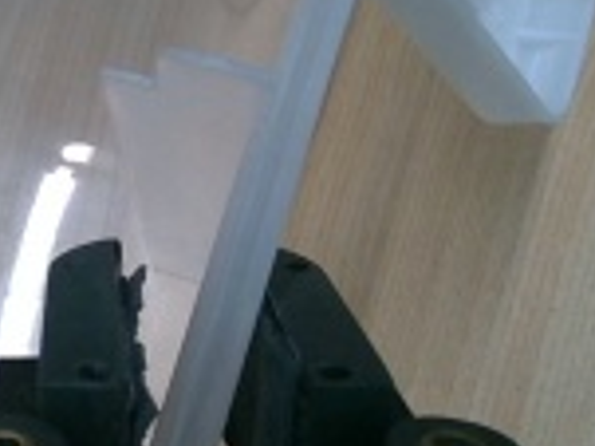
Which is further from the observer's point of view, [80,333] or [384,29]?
[384,29]

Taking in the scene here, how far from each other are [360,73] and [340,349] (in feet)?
0.39

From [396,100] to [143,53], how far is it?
55 mm

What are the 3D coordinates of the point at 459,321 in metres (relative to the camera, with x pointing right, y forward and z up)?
(0.031, 0.182, -0.020)

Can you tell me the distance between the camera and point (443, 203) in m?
0.19

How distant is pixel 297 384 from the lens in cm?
8.1

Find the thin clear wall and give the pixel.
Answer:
[301,88]

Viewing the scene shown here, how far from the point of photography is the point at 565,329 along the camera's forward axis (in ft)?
0.60

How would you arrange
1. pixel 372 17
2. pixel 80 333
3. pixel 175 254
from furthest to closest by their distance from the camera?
pixel 372 17, pixel 175 254, pixel 80 333

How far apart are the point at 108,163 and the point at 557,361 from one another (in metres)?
0.10

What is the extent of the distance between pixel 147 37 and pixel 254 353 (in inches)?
4.67

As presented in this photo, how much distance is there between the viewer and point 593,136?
0.643 feet

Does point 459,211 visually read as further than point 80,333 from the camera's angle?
Yes

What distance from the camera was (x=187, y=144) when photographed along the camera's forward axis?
7.26 inches

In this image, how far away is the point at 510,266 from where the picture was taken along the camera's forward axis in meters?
0.19

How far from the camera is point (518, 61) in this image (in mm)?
136

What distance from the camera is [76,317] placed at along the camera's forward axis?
8.6 cm

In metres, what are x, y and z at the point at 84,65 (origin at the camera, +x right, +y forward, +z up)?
(-0.048, 0.189, 0.036)
